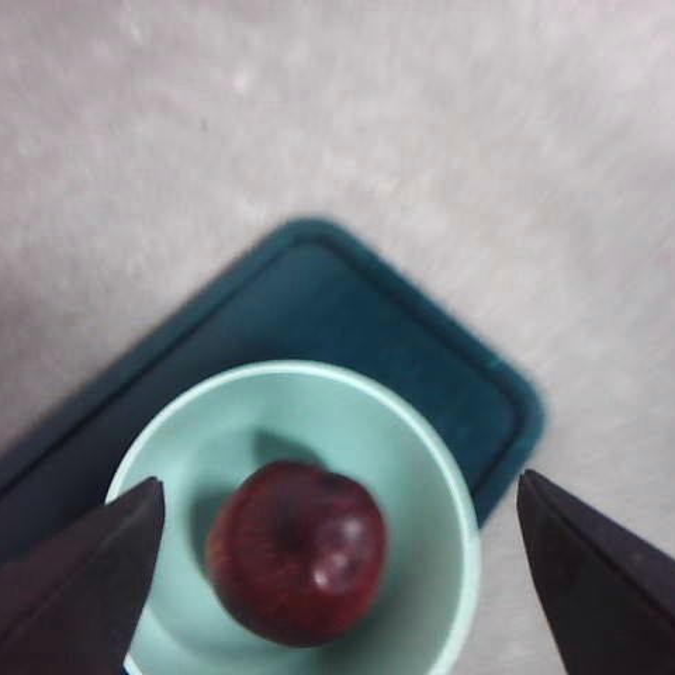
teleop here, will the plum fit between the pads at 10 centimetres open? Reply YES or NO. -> YES
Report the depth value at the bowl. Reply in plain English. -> Maybe 22.9 centimetres.
